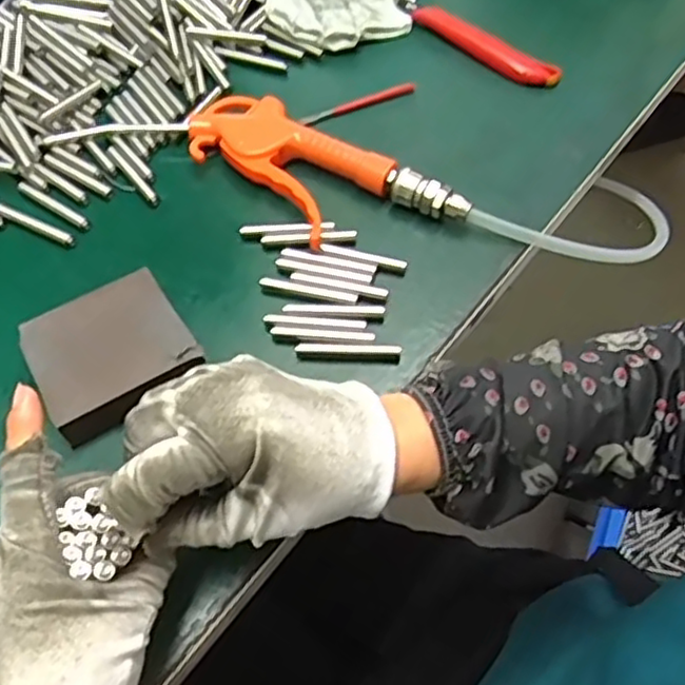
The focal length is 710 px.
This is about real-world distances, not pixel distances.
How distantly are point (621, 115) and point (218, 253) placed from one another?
0.319 metres

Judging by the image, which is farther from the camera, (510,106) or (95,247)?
(510,106)

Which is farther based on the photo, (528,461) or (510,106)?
(510,106)

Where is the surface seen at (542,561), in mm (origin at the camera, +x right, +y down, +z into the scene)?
(157, 172, 561)

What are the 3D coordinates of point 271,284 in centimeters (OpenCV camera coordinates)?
(-4.2, -3.5, 42.5)

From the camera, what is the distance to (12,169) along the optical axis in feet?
1.523

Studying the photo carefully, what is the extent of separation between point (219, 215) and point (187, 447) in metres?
0.233

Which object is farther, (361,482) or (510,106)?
(510,106)

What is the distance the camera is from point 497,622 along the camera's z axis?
1.656ft

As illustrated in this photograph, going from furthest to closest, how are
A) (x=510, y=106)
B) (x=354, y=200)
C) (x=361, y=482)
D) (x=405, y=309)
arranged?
(x=510, y=106)
(x=354, y=200)
(x=405, y=309)
(x=361, y=482)

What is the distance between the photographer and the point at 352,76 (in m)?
0.548

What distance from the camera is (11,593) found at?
0.268 m

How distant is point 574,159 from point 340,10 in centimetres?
21.0

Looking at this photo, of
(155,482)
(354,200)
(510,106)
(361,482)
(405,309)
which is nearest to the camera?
(155,482)

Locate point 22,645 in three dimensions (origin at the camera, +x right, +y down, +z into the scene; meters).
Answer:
(-0.119, 0.112, 0.265)

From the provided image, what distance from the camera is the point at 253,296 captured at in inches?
16.71

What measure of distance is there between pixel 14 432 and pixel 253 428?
104 mm

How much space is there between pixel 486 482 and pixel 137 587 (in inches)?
6.00

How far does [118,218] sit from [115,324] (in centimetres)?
10.3

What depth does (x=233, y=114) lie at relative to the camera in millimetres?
480

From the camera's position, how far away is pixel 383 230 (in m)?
0.458

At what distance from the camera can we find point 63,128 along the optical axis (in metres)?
0.492

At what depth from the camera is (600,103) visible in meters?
0.533
